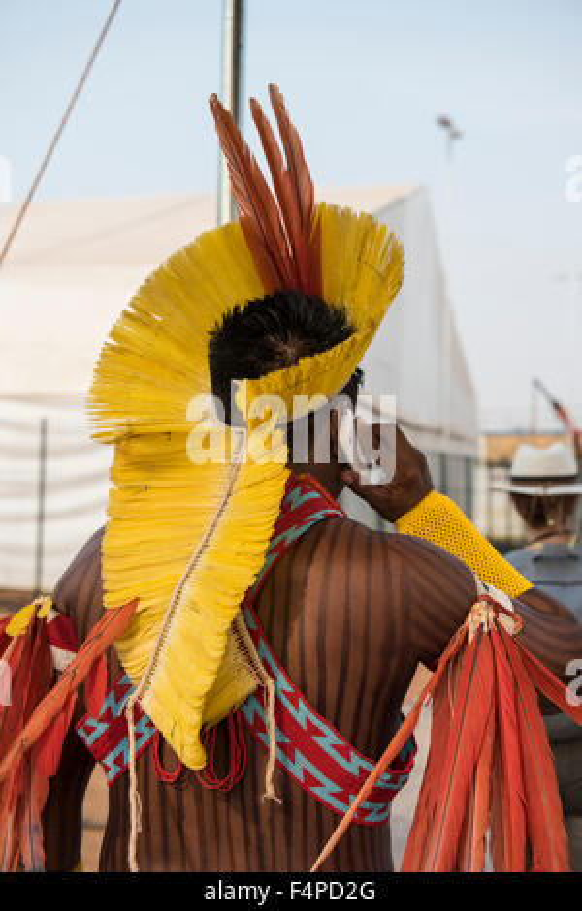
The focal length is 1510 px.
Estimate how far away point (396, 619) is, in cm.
182.7
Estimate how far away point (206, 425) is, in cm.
193.5
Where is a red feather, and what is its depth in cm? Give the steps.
Location: (538, 774)
Edges: (499, 625), (553, 871)
Size in the image = sqrt((553 - 499)^2 + (871 - 625)^2) = 252 px
True size: about 30.1 cm
Distance from the camera = focal length * true size / size in the image = 1510 * 30.1 / 252 = 180.4 cm
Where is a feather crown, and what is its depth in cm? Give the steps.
Location: (160, 423)
Edges: (148, 714), (282, 97)
Size in the image = sqrt((282 - 148)^2 + (714 - 97)^2) = 631 px
True size: about 80.7 cm
Distance from the camera = focal length * true size / size in the image = 1510 * 80.7 / 631 = 193.1 cm
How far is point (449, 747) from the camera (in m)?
1.84
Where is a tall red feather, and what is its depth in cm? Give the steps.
Location: (255, 204)
Edges: (216, 95), (284, 287)
Size in the image = sqrt((284 - 216)^2 + (287 - 95)^2) = 204 px
True size: about 26.3 cm
Distance from the camera = focal length * true size / size in the image = 1510 * 26.3 / 204 = 194.7 cm
